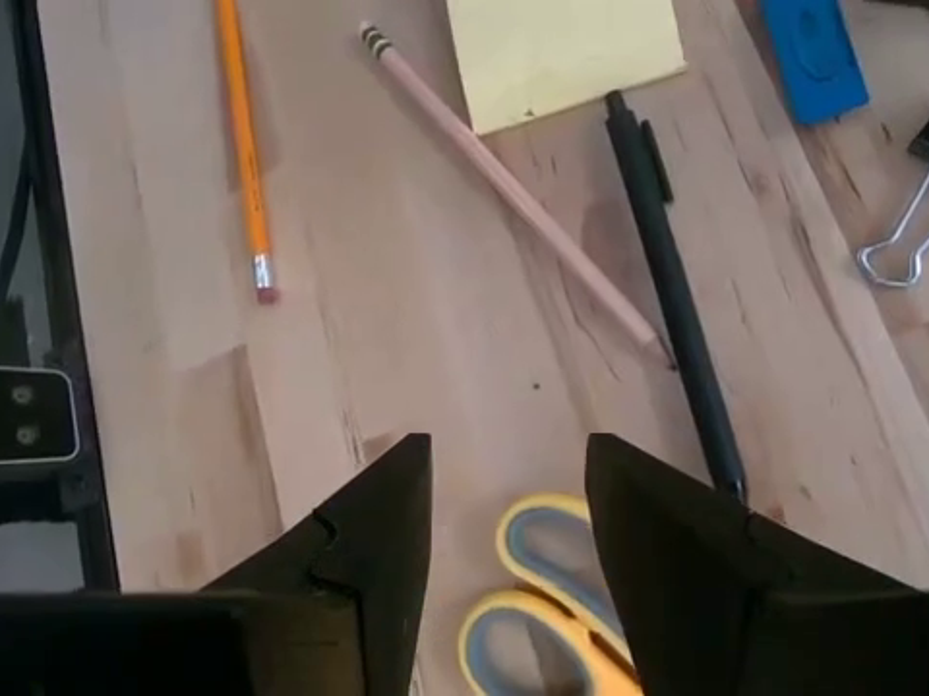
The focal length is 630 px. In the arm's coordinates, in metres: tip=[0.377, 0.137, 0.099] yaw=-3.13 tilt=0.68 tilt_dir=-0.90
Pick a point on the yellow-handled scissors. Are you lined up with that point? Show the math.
Yellow-handled scissors: pixel (535, 619)
Where the gripper would land if it went straight down: (634, 453)
Offset right in the image ≈ -0.034 m
Offset up in the image ≈ -0.055 m
Image right, in the arm's axes = (cos(yaw), sin(yaw)) = (cos(-3.13), sin(-3.13)) = (-1.000, -0.012)
Image up, in the arm's axes = (-sin(yaw), cos(yaw)) = (0.012, -1.000)
Move = offset right * image right + offset up * image up = -0.034 * (-1.000, -0.012) + (-0.055) * (0.012, -1.000) = (0.033, 0.055) m
New position = tip + move = (0.377, 0.137) + (0.033, 0.055) = (0.410, 0.192) m
Distance to move = sqrt(0.033^2 + 0.055^2) = 0.064 m
Lined up (within 0.02 m)? 0.064 >= 0.02, so no
